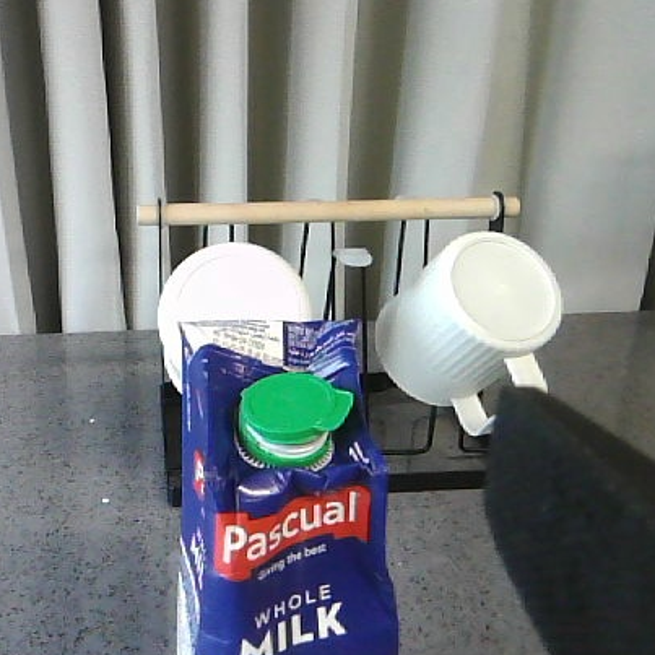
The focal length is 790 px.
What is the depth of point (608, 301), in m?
0.77
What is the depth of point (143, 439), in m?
0.56
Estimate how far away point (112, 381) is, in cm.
63.5
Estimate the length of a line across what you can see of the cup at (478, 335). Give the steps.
True size ≈ 11.5 cm
Edge pixels: (413, 397), (549, 268)
Apparent size = √((549 − 413)² + (397 − 268)²) = 187 px
